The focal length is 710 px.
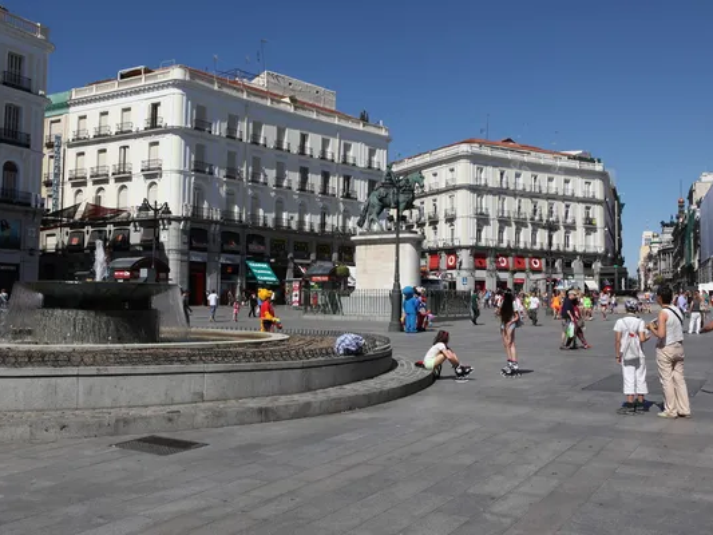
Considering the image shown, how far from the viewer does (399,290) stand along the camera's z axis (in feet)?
79.0

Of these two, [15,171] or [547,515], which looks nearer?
[547,515]

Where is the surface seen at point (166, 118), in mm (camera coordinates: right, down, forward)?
(-14232, -11176, 52888)

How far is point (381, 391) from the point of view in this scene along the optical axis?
9.86 meters

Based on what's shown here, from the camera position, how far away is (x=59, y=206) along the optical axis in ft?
190

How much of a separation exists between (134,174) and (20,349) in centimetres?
4684

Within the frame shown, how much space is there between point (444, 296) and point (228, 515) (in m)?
31.4

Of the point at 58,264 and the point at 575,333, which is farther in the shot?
the point at 58,264

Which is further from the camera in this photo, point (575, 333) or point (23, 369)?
point (575, 333)

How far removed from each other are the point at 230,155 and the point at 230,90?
17.1 ft

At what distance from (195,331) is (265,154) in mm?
44038

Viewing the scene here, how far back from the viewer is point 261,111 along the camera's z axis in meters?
58.9

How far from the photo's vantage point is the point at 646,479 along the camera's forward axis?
229 inches

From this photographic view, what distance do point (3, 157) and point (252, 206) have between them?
20553 mm

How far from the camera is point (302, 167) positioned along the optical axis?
6200 cm

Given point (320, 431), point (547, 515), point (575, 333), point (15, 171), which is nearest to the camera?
point (547, 515)

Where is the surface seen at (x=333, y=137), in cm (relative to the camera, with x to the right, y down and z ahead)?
(-207, -1190, 6438)

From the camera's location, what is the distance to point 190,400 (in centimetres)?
831

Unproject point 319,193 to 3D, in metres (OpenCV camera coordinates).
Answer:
(-3.35, -6.64, 63.07)

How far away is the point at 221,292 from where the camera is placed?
5554cm

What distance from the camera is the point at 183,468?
6083 mm

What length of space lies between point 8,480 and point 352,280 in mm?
49426

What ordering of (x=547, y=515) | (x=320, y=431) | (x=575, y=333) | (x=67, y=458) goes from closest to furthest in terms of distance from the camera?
1. (x=547, y=515)
2. (x=67, y=458)
3. (x=320, y=431)
4. (x=575, y=333)
